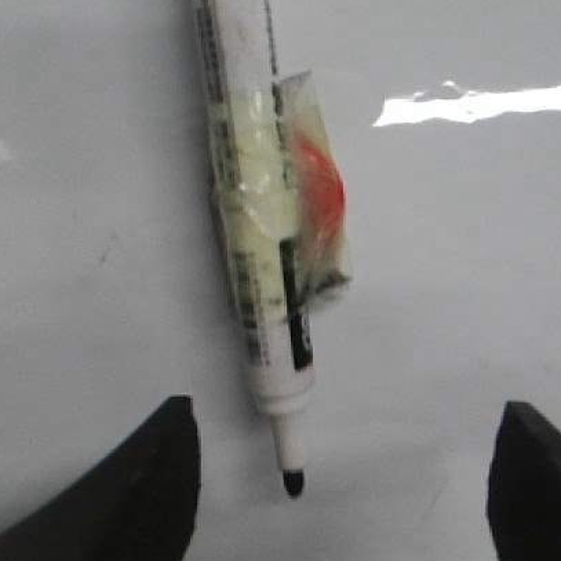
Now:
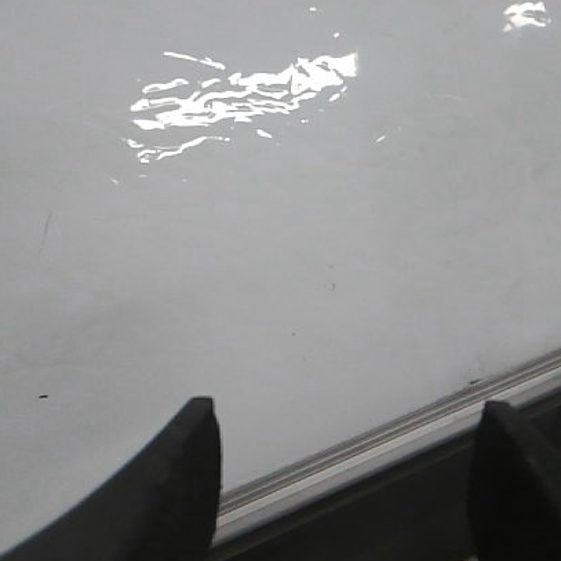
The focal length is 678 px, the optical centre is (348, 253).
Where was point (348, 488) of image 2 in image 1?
out of view
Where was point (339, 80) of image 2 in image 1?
out of view
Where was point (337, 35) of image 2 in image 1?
out of view
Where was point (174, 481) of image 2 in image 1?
on the gripper
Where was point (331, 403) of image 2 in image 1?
out of view
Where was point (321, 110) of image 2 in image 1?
out of view
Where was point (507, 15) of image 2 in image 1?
out of view
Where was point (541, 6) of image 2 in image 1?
out of view
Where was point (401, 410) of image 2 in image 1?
out of view
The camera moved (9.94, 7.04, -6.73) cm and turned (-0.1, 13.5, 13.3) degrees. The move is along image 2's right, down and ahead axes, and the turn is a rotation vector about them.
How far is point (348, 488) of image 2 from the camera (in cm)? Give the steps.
In image 1: out of view, so can't triangulate
Depth ≈ 30.5 cm
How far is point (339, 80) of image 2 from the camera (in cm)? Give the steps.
In image 1: out of view, so can't triangulate
Depth ≈ 27.2 cm
